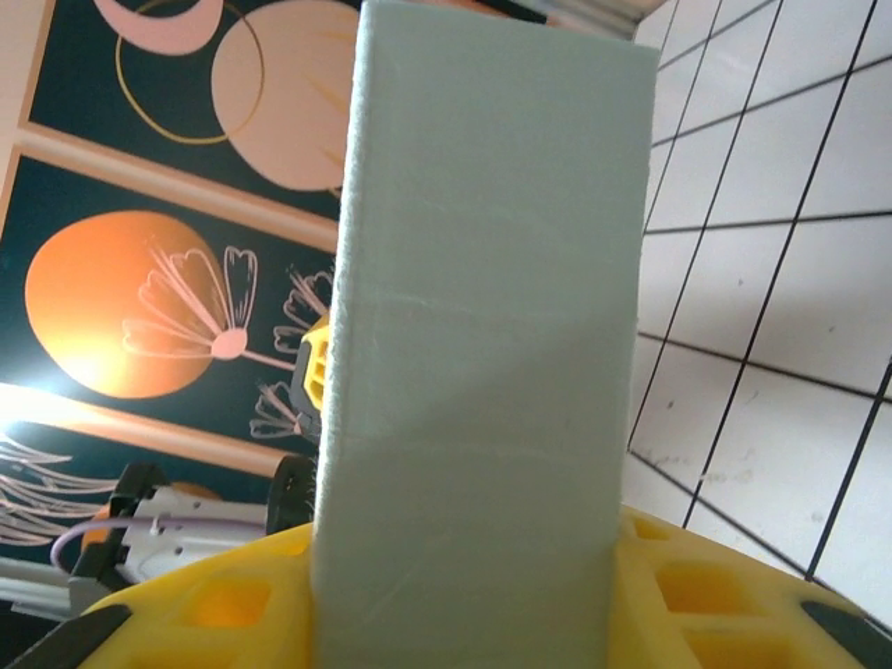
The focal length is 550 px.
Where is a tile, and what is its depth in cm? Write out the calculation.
Location: (790, 431)
Edges: (752, 530), (809, 383)
Apparent size = √((809 - 752)² + (530 - 383)²) = 158 px
Physical size ≈ 9.4 cm
Depth = focal length · physical size / apparent size = 550 · 9.4 / 158 = 32.7 cm
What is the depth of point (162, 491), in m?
0.42
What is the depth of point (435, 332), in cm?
6.9
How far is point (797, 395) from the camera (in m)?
0.33
